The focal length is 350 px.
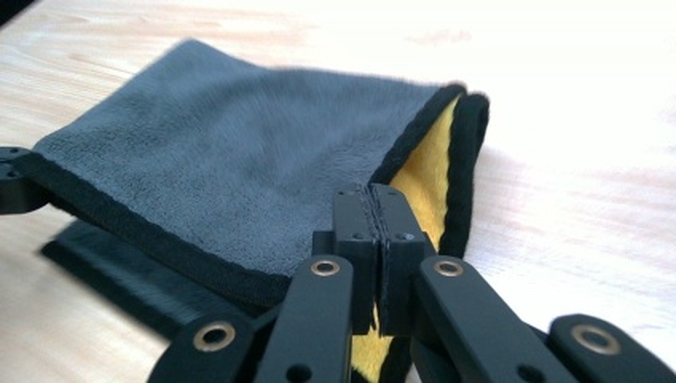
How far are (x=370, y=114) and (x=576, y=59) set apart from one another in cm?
13.0

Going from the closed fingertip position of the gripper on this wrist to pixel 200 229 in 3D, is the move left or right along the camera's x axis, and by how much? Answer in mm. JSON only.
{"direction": "left", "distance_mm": 60}

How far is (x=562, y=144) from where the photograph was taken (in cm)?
16.9

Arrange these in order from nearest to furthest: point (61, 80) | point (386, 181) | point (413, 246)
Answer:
1. point (413, 246)
2. point (386, 181)
3. point (61, 80)

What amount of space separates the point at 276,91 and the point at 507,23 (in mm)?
161

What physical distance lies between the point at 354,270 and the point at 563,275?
0.349 feet

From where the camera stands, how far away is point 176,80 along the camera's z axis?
0.191 m

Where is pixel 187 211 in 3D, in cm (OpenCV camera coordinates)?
(-6.0, 0.8, 13.7)

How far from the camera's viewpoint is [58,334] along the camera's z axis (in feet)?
0.563

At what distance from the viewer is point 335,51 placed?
247 mm

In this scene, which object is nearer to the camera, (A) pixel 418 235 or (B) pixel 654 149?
(A) pixel 418 235

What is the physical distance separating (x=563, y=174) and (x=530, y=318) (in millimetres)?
71

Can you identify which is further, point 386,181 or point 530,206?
point 530,206

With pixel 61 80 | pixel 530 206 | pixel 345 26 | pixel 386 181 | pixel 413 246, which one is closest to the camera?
pixel 413 246

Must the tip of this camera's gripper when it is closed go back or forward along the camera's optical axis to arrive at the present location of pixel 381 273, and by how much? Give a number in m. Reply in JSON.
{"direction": "back", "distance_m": 0.032}

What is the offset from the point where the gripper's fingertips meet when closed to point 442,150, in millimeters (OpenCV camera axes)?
(32, -22, 22)

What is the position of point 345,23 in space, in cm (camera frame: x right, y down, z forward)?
(0.6, -12.8, 26.4)

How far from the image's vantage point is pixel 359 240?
0.076 m

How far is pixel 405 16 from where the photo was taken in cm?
25.3

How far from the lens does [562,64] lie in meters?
0.197

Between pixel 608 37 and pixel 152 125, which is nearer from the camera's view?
pixel 152 125

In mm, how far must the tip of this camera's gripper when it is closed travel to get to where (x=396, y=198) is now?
21

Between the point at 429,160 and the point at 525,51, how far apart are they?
4.96 inches

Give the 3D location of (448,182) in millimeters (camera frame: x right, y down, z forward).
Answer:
(43, -3, 133)

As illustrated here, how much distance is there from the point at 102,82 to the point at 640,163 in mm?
373

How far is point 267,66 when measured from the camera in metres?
0.255

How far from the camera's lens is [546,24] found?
0.218 metres
